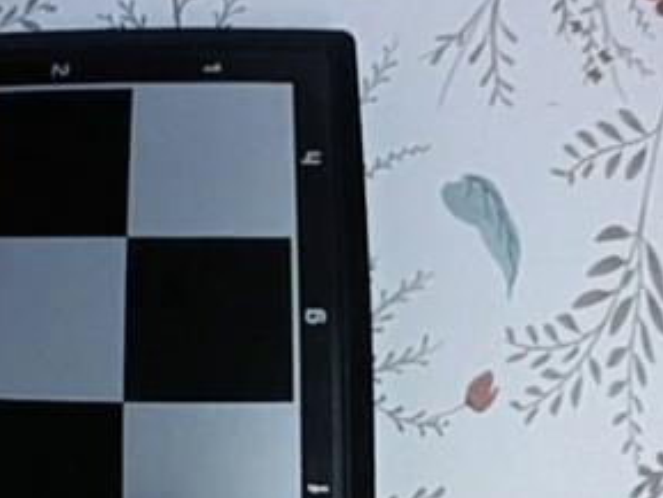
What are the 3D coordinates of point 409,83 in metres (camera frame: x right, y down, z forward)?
(0.019, -0.038, 0.180)

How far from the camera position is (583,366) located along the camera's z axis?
0.559 feet

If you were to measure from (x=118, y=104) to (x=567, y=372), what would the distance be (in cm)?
11.3

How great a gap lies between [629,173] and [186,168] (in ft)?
0.352

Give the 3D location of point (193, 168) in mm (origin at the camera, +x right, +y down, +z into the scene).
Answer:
(-27, -16, 151)

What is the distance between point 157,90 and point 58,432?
0.070 metres

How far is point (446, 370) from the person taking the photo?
0.166 meters

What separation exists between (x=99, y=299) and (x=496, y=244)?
8.7 centimetres

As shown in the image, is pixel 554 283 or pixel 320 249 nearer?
pixel 320 249

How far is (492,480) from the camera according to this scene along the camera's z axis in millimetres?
161

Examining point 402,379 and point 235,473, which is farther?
point 402,379

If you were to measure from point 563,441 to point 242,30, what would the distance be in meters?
0.113

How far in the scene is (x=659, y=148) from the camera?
18.7 cm

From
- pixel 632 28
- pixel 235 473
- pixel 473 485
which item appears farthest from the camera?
pixel 632 28

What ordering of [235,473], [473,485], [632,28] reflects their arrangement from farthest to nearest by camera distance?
[632,28] > [473,485] > [235,473]

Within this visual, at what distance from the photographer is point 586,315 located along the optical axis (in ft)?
0.568

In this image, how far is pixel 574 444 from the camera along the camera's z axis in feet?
0.544

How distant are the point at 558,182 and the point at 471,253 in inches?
1.15

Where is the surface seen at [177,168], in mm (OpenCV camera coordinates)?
(-30, -16, 150)

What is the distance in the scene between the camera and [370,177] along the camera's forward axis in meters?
0.173

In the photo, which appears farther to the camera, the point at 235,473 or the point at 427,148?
the point at 427,148

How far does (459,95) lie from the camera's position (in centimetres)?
18.2

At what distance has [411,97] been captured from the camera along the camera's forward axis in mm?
180
